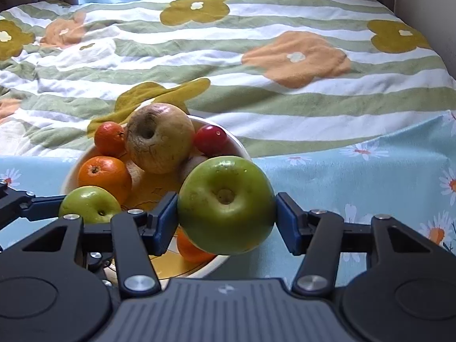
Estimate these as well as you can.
### If a ripple spread out evenly in all directions from the camera, which object would it pass first, the large orange at x=108, y=173 or the round green apple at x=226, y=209?
the round green apple

### If the large orange at x=108, y=173 and the round green apple were slid sideways until both sat on one line of sight from the camera, which would block the view of the other, the round green apple or the large orange at x=108, y=173?
the round green apple

### For someone standing across from the camera and looking straight back at it, is the round green apple to the right or left of the large orange at x=108, y=173?
left

### An arrow in the image starts at the round green apple and ends at the large orange at x=108, y=173. Ignoring vertical movement, which way does it point, right or left?
left

